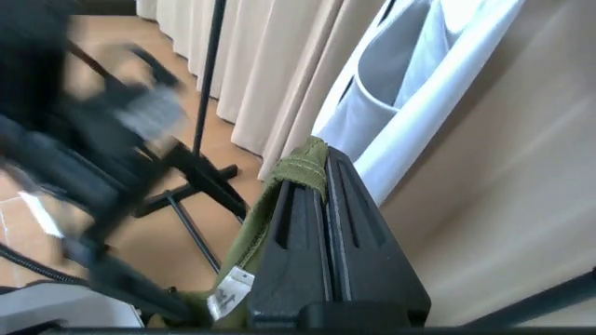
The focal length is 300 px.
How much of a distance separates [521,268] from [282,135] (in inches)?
26.54

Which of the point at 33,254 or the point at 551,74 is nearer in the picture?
the point at 551,74

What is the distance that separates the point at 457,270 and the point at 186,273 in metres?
0.697

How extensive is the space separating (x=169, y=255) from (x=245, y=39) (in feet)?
2.160

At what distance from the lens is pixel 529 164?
52.5 centimetres

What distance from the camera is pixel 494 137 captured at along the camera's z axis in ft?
1.796

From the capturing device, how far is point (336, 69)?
70.7cm

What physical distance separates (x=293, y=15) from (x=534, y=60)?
20.14 inches

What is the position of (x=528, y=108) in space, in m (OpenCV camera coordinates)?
(0.387, -0.097, 0.495)

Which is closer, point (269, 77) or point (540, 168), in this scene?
point (540, 168)

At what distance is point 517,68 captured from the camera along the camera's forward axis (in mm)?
485

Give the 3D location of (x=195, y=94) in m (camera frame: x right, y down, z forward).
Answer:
(-0.428, -0.309, 1.288)

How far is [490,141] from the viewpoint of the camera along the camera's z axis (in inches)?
21.89

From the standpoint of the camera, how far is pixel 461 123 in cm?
57.9

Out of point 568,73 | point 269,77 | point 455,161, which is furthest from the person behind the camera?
point 269,77

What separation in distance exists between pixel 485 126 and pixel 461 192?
151 millimetres

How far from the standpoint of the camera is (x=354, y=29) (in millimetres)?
636

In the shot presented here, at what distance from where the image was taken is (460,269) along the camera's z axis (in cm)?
69.1

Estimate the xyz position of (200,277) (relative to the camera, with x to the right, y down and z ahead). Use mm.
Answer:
(-264, 310, 838)

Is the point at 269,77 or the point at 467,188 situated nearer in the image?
the point at 467,188

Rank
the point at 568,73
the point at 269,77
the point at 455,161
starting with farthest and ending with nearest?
the point at 269,77 > the point at 455,161 > the point at 568,73

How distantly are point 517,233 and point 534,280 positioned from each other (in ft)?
0.362

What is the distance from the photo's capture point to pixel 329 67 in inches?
27.85
